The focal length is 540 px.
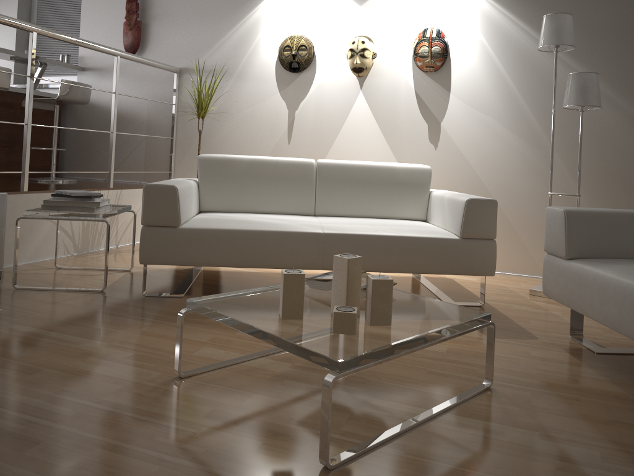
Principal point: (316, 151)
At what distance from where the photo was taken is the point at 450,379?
186cm

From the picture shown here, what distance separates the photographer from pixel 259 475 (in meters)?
1.24

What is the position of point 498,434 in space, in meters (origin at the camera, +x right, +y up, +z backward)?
(0.50, -0.78, -1.49)

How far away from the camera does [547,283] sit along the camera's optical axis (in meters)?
2.33

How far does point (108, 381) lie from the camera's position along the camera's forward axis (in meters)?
1.71

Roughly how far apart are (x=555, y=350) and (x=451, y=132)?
1993 millimetres

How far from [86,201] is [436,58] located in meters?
2.58

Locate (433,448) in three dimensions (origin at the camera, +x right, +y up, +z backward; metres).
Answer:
(0.30, -0.77, -1.40)

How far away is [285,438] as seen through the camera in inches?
55.6

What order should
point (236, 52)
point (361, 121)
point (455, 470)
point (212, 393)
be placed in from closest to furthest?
point (455, 470), point (212, 393), point (361, 121), point (236, 52)

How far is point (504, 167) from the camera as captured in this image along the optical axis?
383 centimetres

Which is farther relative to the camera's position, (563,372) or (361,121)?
(361,121)

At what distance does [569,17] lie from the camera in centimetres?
319

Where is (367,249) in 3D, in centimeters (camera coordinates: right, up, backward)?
(25, -49, -268)

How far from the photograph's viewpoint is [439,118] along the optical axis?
400cm

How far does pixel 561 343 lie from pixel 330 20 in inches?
114

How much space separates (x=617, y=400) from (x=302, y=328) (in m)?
1.08

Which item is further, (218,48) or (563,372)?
(218,48)

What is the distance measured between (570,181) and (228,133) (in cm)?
268

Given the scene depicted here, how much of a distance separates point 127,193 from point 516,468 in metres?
3.54

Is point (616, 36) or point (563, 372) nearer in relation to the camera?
point (563, 372)

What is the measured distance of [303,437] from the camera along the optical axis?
1.42m

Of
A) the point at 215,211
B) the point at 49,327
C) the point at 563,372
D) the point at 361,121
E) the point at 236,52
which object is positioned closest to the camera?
the point at 563,372
